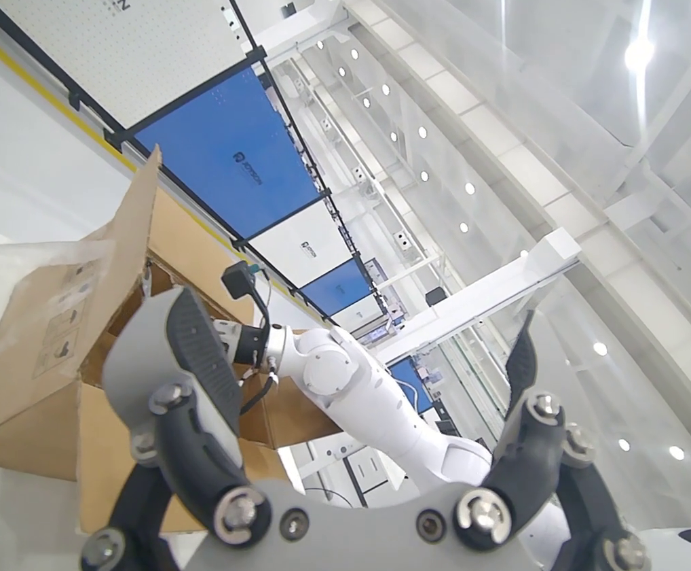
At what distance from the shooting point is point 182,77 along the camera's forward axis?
83.41 inches

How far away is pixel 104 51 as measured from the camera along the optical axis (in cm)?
182.3

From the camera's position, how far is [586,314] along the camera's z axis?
21.511 feet

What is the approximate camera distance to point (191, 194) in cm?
281.2

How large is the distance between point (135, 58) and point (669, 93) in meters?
5.930

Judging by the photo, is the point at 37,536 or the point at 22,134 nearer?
the point at 37,536

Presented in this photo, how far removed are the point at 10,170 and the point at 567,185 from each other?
756.5 centimetres

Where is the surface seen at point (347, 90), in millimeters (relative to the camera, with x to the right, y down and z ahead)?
(35, -5007, 8372)

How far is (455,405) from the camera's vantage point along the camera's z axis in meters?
7.499

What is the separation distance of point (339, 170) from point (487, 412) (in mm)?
6573

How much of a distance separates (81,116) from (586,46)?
20.767 ft

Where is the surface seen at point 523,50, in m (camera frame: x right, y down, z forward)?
(3.147, -4.188, 5.523)

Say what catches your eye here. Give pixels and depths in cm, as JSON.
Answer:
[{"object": "box", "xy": [42, 345], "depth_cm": 31.4}]

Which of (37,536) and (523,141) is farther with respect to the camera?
(523,141)

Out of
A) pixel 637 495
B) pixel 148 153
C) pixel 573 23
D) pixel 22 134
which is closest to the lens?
pixel 22 134

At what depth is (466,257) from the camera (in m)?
7.774

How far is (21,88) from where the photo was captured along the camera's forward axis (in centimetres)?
155.9

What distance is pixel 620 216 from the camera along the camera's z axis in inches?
218.21
